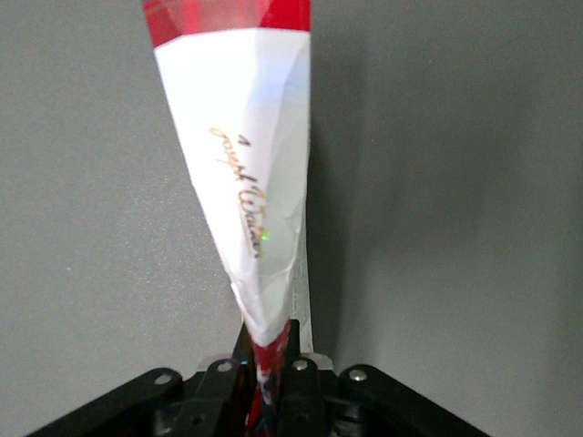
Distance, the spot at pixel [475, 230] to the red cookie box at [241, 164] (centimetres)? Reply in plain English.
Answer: In the real scene, the spot at pixel [475, 230] and the red cookie box at [241, 164] are separated by 17.0 cm, point to point.
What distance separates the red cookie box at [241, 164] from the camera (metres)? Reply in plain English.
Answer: The estimated depth of the red cookie box at [241, 164] from the camera is 0.082 m.
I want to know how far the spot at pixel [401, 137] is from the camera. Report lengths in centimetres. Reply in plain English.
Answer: The distance from the camera to the spot at pixel [401, 137] is 19.2 cm.
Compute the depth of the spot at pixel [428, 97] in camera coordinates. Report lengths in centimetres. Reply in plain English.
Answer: Measured from the camera, the spot at pixel [428, 97] is 18.9 cm away.
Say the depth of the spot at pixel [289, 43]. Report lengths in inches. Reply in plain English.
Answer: From where the picture was taken, the spot at pixel [289, 43] is about 3.0 in away.
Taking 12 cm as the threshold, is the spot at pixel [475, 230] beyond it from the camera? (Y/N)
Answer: Y.
